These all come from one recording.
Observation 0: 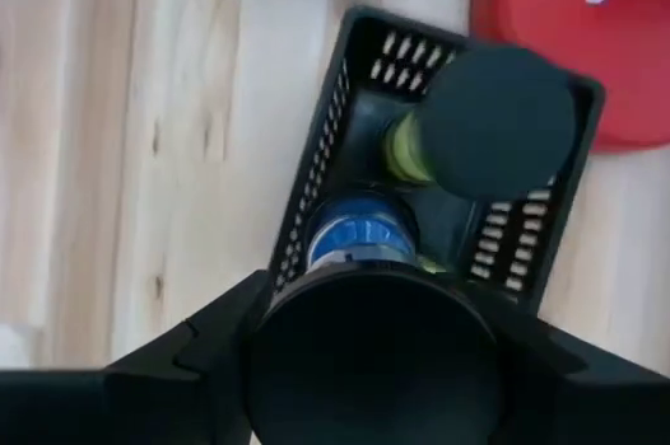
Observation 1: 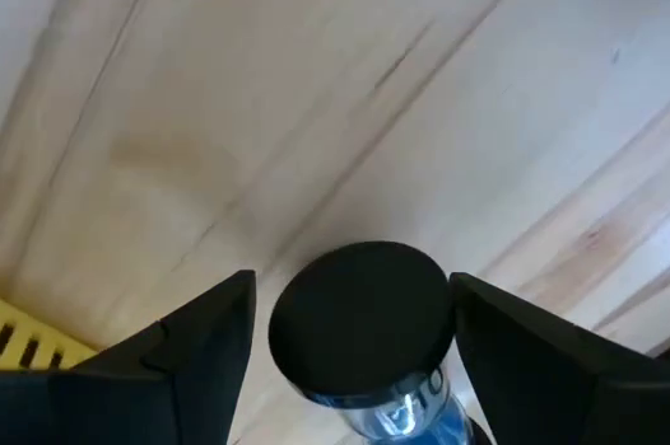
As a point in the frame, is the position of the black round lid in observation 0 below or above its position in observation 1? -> Above
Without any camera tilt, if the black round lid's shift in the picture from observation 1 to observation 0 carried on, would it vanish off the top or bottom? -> Top
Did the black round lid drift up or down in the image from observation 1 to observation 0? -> Up
